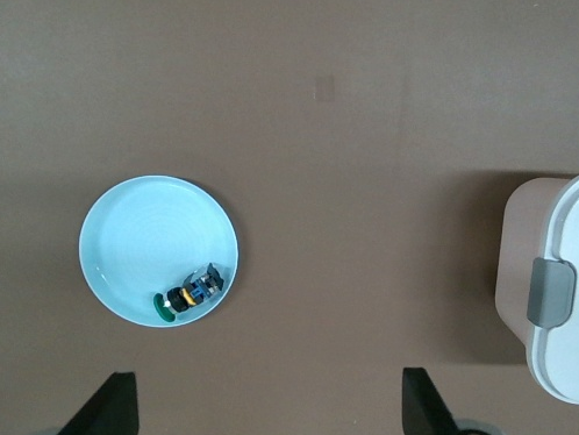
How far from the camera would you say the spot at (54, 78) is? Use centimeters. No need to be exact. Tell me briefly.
The spot at (54, 78) sits 51 cm from the camera.

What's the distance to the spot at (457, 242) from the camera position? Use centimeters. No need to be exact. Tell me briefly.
The camera is separated from the spot at (457, 242) by 55 cm.

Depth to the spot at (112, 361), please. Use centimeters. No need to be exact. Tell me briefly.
The spot at (112, 361) lies at roughly 58 cm from the camera.

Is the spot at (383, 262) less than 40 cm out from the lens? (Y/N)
N

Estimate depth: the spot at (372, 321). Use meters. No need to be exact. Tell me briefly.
The estimated depth of the spot at (372, 321) from the camera is 0.57 m.

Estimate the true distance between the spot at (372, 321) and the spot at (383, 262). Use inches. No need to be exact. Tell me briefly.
The distance from the spot at (372, 321) to the spot at (383, 262) is 3 in.

